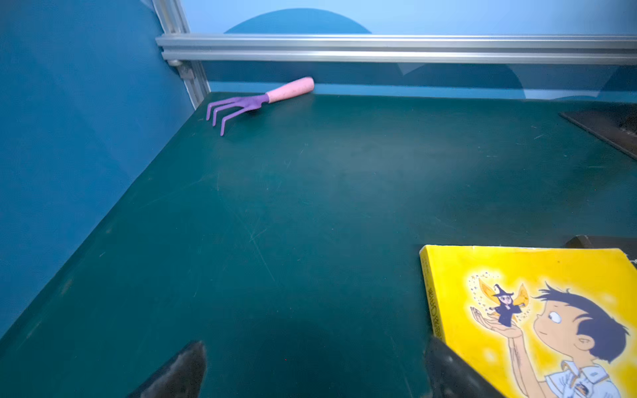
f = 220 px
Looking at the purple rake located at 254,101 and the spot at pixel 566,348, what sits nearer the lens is the spot at pixel 566,348.
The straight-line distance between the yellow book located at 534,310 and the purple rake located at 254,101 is 0.406 m.
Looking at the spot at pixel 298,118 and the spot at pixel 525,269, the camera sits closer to the spot at pixel 525,269.
